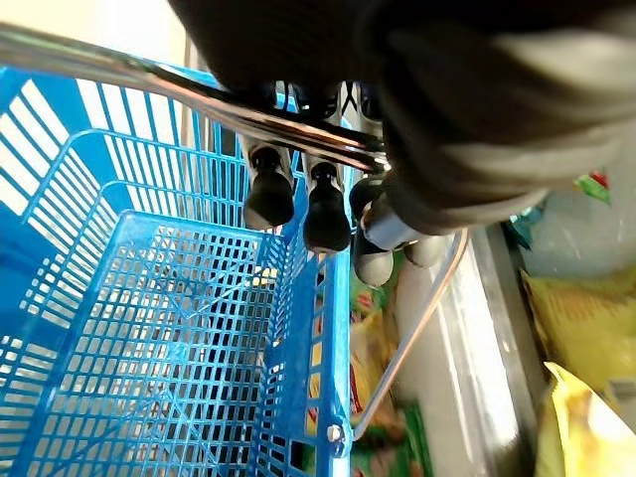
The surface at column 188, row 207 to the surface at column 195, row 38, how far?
Roughly 0.380 meters in a straight line.
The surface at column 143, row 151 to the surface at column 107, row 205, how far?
Roughly 0.083 meters in a straight line.
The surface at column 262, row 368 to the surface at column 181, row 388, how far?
Roughly 0.094 meters in a straight line.
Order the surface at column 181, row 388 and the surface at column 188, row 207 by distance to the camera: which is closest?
The surface at column 181, row 388 sits closer.
